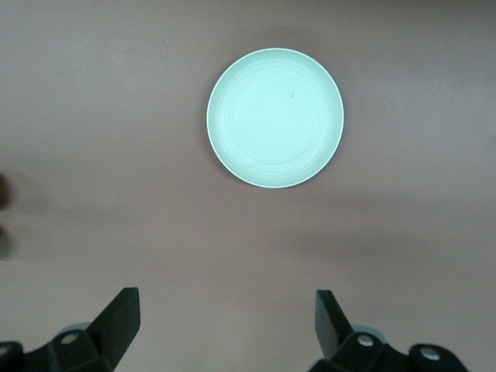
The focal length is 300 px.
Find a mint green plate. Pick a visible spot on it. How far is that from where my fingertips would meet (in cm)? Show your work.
Where the fingertips would meet: at (230, 296), depth ≈ 16.4 cm
Mint green plate: at (276, 114), depth ≈ 50.9 cm
Forward = object depth - fingertip depth = 50.9 - 16.4 = 34.5 cm
Right of the fingertips ≈ 5.5 cm
Down from the fingertips ≈ -18.4 cm
Distance = √(forward² + right² + down²) = √(34.5² + 5.5² + (-18.4)²) = 39.5 cm
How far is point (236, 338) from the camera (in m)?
0.61
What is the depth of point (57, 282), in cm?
58.6
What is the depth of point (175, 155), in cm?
53.1
